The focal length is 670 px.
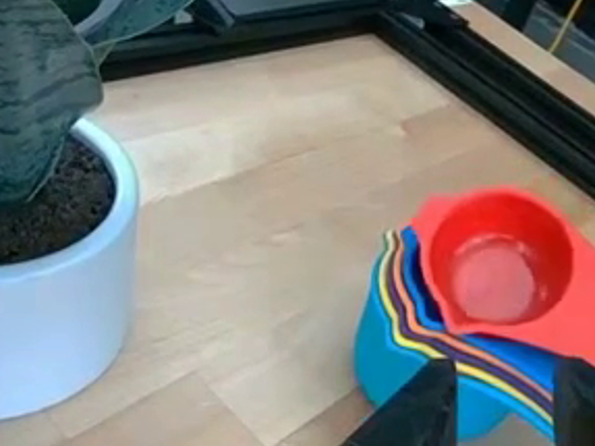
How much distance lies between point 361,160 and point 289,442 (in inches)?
8.38

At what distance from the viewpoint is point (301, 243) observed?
367 millimetres

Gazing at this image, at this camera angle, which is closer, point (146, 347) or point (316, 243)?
point (146, 347)

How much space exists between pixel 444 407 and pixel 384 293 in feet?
0.610

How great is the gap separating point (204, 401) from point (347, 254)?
121 millimetres

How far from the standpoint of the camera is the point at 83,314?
246 millimetres

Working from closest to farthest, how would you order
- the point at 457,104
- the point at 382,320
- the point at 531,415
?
the point at 531,415 → the point at 382,320 → the point at 457,104

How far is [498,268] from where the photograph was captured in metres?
0.264

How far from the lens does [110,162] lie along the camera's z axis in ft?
0.872

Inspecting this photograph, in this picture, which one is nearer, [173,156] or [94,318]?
[94,318]

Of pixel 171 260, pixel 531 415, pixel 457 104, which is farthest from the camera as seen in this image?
pixel 457 104

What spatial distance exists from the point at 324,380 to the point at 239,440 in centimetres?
4.9

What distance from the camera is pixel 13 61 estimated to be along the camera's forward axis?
0.167m

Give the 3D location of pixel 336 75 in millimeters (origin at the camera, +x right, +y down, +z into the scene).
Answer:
(31, -109, 513)

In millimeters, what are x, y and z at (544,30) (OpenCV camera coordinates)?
(1069, -846, 2826)

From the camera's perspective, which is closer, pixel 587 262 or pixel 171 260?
pixel 587 262

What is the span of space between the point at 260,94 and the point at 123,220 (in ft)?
0.788

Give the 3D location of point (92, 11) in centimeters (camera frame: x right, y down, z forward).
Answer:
(-5.1, -5.4, 19.1)

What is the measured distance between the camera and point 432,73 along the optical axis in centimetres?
54.6

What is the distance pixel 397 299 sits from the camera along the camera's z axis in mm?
261

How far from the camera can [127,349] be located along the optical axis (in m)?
0.295

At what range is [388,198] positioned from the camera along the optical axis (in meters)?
0.415

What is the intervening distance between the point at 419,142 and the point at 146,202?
19.9 cm
